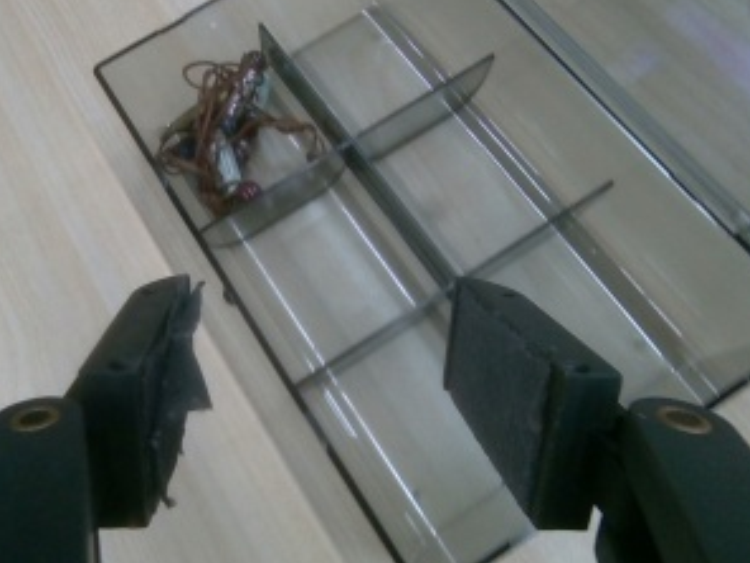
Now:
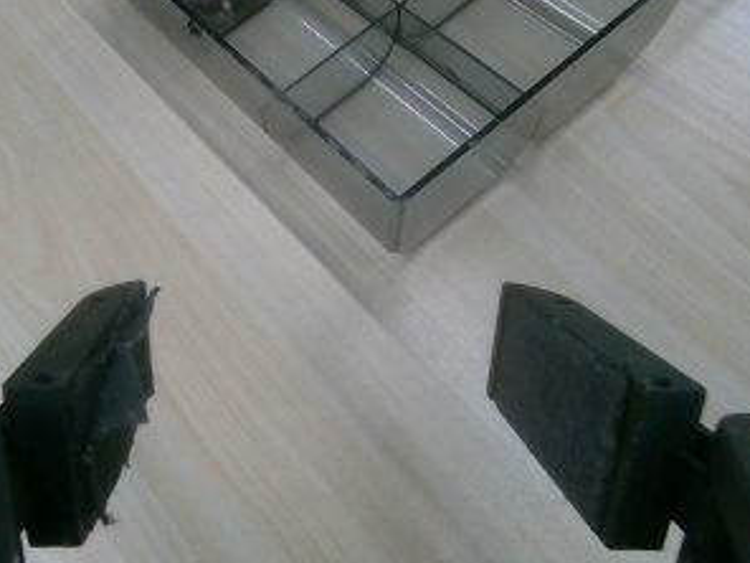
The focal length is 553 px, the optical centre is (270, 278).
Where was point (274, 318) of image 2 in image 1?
out of view
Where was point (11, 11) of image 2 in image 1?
[32, 141]
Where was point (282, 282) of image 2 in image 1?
[289, 554]
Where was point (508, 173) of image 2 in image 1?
hidden
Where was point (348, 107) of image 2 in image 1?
[386, 358]
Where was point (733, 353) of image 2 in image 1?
out of view
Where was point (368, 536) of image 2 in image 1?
out of view
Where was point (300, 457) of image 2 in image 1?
out of view
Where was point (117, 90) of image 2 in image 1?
[139, 272]
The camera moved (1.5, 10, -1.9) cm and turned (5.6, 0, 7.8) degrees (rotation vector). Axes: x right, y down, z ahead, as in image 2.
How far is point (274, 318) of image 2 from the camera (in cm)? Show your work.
Same point in image 1: out of view, so can't triangulate
Estimated depth: about 18.0 cm
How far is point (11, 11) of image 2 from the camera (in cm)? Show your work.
Same point in image 1: (32, 141)
Lens distortion: small
With the camera's turn undone = (32, 141) rotated by (-5.6, 0, -7.8) degrees = (23, 230)
Disparity in y = 230 - 11 = 219 px
Pixels from centre = 230 - 278 = -48 px
Depth = (focal length * move down - pixels from centre * move ahead) / disparity = (553 * 10 - (-48) * (-1.9)) / 219 = (5530 - 91.2) / 219 = 5438.8 / 219 = 24.8 cm
